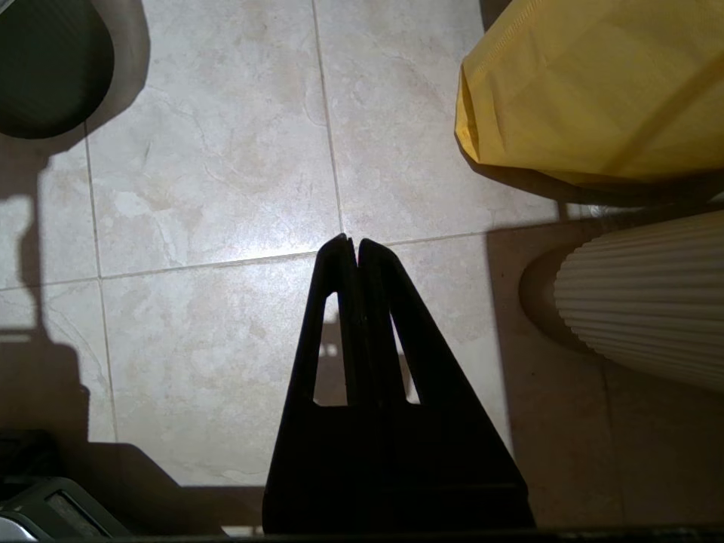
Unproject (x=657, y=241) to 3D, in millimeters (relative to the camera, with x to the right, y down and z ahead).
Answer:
(247, -25, 429)

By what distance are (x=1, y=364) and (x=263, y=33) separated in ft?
1.731

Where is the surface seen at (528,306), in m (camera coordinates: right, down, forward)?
(0.202, 0.043, 0.616)

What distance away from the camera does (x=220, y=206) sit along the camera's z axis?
23.61 inches

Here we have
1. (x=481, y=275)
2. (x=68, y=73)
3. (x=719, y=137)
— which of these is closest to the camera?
(x=719, y=137)

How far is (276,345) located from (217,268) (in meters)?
0.121

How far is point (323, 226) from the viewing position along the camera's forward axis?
24.07 inches

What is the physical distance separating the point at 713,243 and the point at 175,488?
595 millimetres

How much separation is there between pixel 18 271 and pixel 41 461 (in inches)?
9.11

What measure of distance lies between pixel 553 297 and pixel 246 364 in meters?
0.362

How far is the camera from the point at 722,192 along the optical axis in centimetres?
67.0

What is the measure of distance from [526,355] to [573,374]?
0.064 m

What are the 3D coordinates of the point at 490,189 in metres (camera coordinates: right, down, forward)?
(0.162, -0.104, 0.637)

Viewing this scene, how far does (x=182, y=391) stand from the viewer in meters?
0.581

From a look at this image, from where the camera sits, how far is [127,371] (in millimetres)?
575

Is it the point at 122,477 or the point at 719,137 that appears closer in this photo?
the point at 719,137

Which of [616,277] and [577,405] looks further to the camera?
[577,405]

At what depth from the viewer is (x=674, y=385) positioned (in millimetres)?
644

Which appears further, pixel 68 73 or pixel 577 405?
pixel 577 405

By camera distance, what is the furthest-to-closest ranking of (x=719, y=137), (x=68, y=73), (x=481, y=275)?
1. (x=481, y=275)
2. (x=68, y=73)
3. (x=719, y=137)

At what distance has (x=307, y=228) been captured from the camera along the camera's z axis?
1.999 ft

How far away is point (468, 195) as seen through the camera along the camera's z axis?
63.3 centimetres

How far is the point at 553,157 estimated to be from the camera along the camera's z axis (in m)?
0.506
